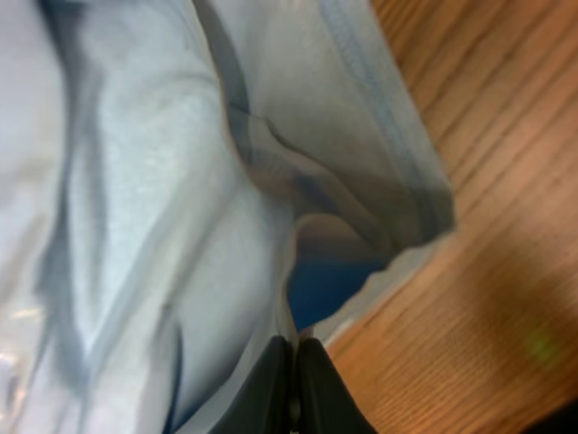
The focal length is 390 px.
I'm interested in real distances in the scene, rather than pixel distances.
**How far is the spot at pixel 500,135 located from the spot at pixel 316,22? Tell me briefly.**
My estimate is 8.3cm.

**which is deeper the spot at pixel 149,185 or the spot at pixel 355,335
Tell me briefly.**
I'd go with the spot at pixel 355,335.

**What depth does the camera see the spot at pixel 124,247 at? Tell me briefly.**
Maybe 18.1cm.

